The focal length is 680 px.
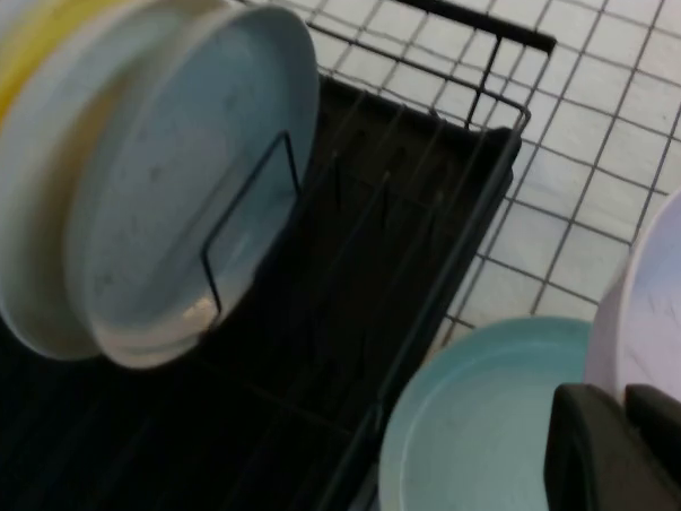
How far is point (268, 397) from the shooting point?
0.397 meters

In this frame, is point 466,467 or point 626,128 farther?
point 626,128

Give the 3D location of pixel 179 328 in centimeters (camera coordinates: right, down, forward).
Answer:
(-8.8, 4.0, 37.7)

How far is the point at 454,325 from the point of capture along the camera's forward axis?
1.425 ft

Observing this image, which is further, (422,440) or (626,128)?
(626,128)

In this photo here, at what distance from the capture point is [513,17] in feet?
1.892

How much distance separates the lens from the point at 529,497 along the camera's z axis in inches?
14.72

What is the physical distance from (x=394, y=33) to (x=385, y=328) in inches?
10.73

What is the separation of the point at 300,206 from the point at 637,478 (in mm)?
384

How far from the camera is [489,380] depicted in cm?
40.3

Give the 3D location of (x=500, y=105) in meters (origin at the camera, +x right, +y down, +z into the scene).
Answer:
(0.122, -0.114, 0.525)

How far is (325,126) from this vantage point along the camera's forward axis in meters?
0.500

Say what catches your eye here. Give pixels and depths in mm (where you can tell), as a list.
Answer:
- pink plate (668, 302)
- mint-green plate (481, 438): 389 mm
- tiled table (617, 132): 511 mm

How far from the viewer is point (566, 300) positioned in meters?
0.441

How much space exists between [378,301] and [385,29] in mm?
258

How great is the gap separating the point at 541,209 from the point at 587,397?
38.9 centimetres

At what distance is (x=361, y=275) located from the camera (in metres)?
0.438

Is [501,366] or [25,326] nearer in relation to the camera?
[25,326]
